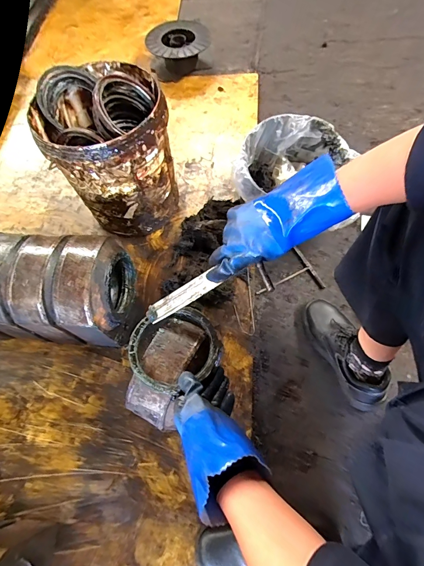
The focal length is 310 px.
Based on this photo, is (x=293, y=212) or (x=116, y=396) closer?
(x=293, y=212)

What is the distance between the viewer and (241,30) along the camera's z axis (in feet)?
4.669

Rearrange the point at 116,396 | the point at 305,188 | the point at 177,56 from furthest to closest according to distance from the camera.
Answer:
the point at 177,56 > the point at 116,396 > the point at 305,188

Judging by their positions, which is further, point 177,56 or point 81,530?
point 177,56

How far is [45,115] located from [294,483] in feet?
3.234

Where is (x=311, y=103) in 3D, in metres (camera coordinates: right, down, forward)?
(0.384, -0.697, 1.197)

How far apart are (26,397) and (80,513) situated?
0.291 meters

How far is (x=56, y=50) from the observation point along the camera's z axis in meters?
1.378

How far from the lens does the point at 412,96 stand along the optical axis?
1207 millimetres

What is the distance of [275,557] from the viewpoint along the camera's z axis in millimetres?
286

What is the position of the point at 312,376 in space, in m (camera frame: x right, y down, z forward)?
(0.243, 0.225, 0.745)

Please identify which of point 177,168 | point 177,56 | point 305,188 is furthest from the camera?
point 177,56

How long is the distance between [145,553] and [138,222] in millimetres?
766

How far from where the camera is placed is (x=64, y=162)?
0.661 metres

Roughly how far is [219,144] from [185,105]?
10.13 inches

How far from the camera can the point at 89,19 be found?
1.471 m

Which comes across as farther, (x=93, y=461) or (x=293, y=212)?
(x=93, y=461)

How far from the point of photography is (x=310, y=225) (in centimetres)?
41.5

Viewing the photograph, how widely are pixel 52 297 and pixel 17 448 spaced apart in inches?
15.22

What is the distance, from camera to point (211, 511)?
1.206ft

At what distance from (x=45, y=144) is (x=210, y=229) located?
0.432m

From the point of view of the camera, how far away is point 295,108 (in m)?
1.198

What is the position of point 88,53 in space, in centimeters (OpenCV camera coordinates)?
(-54.9, -101.8, 136.9)
